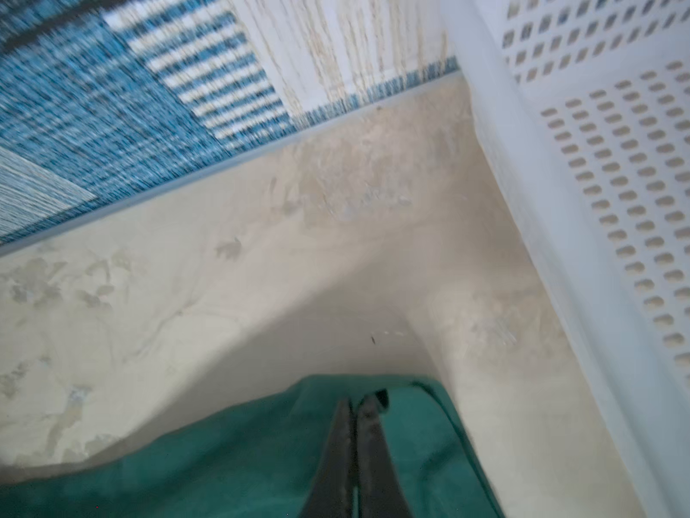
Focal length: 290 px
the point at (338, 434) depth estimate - 0.077 metres
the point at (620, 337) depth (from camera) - 0.074 metres
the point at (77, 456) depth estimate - 0.226 metres
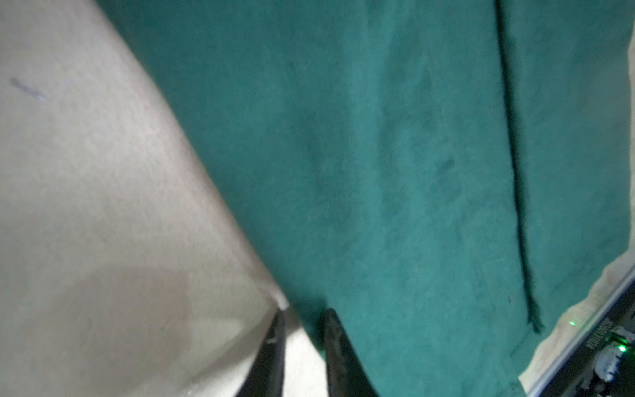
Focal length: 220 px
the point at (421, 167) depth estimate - 0.111 metres
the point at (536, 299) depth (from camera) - 0.169 metres
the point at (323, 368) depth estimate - 0.109 metres
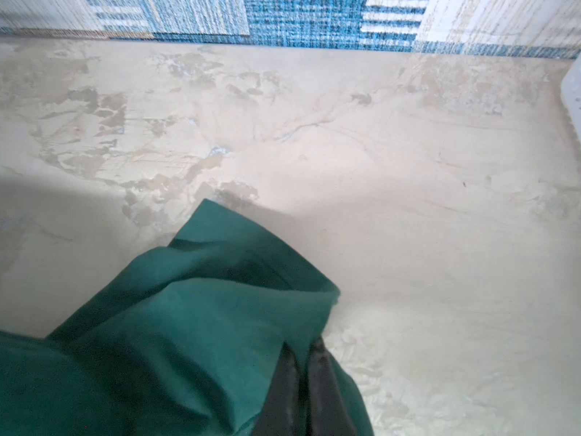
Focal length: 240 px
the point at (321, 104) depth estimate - 0.266 metres
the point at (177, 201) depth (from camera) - 0.238 metres
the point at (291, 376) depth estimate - 0.073 metres
